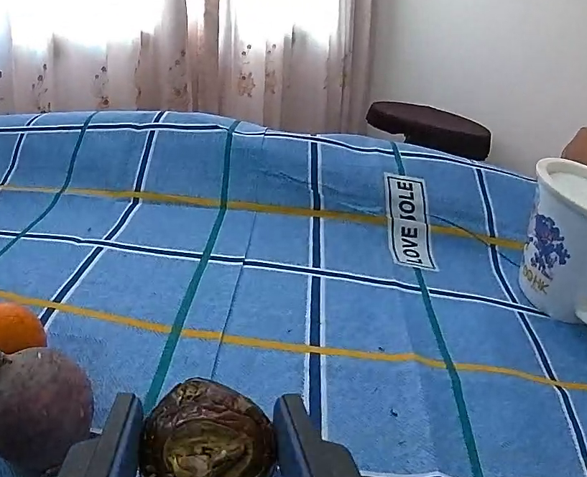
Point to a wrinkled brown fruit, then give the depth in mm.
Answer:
(209, 459), 97 mm

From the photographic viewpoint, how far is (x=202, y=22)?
1388mm

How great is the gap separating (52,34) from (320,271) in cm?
117.5

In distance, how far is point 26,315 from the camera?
171 millimetres

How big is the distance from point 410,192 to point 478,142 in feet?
5.58

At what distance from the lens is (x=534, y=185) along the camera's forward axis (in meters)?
0.38

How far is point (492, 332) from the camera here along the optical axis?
262mm

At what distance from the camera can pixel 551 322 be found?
0.927 feet

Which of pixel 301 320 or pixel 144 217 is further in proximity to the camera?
pixel 144 217

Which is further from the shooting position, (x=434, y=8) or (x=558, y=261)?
(x=434, y=8)

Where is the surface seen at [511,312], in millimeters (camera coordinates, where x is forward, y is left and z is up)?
(287, -159, -47)

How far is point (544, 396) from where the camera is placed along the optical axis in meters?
0.21

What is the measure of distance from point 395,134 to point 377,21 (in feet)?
2.78

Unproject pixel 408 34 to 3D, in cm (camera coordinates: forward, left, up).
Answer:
(224.6, -68.6, 114.7)

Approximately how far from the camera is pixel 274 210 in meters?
0.36

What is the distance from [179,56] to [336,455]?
1444 mm

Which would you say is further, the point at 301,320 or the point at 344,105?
the point at 344,105

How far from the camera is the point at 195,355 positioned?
213 mm
